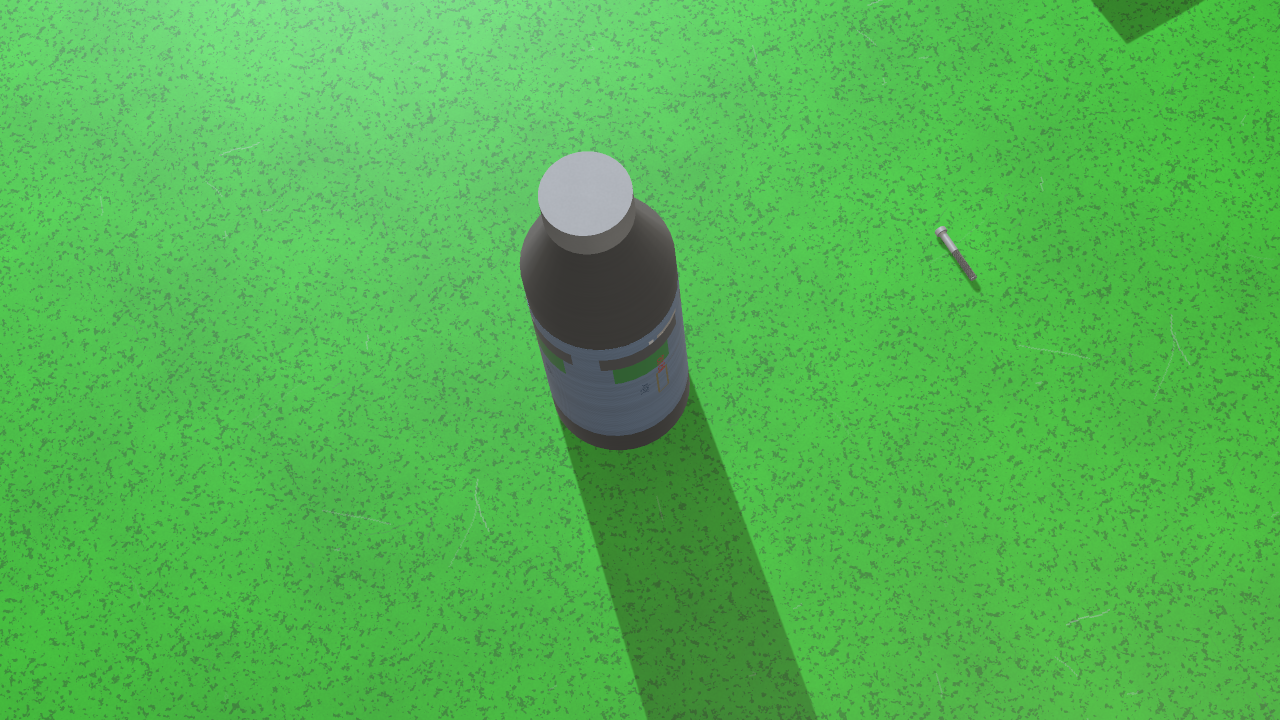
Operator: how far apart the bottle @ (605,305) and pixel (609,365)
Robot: 0.039 m
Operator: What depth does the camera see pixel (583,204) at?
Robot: 0.699 m
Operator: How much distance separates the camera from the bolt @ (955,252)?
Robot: 0.852 m
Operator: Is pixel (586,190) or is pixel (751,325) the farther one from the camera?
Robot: Pixel (751,325)
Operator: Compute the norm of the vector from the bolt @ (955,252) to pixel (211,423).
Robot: 0.291 m
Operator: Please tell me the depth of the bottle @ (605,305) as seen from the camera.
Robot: 0.726 m
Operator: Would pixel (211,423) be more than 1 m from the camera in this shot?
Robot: No
